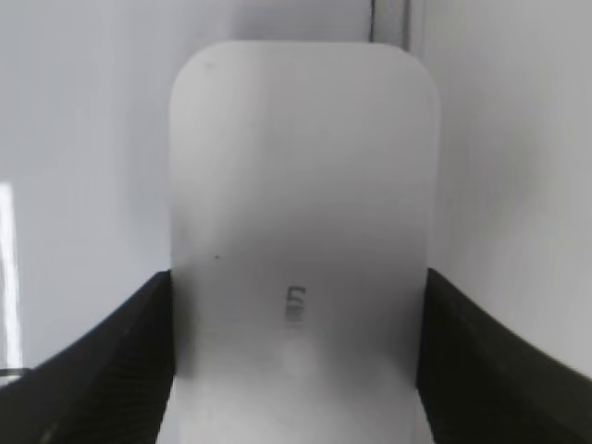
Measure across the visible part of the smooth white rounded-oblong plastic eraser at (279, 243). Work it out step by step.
Actual size ≈ 5.8 cm
Opposite edges: (173, 243), (425, 243)
Apparent size = 425 - 173 = 252 px
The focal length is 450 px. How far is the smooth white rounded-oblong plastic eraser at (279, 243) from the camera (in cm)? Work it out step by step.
Depth = focal length * actual size / apparent size = 450 * 5.8 / 252 = 10.4 cm
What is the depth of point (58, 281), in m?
0.175
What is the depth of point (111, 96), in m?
0.166
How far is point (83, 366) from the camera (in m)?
0.076
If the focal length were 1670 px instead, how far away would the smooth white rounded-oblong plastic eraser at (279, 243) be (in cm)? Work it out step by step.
Depth = focal length * actual size / apparent size = 1670 * 5.8 / 252 = 38.4 cm
